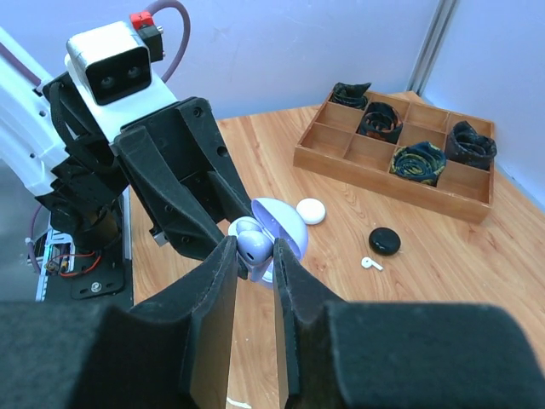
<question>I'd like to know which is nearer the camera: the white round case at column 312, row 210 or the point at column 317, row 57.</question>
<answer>the white round case at column 312, row 210</answer>
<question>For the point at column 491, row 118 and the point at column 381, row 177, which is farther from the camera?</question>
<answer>the point at column 491, row 118</answer>
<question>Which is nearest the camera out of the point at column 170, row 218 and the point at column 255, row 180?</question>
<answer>the point at column 170, row 218</answer>
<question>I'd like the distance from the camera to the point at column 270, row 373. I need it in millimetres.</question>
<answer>approx. 405 millimetres</answer>
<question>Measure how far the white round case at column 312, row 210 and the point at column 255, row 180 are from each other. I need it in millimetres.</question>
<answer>approx. 133 millimetres</answer>
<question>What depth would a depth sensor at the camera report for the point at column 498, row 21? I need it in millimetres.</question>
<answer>approx. 638 millimetres</answer>
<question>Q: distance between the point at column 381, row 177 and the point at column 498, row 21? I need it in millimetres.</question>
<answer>approx. 399 millimetres</answer>
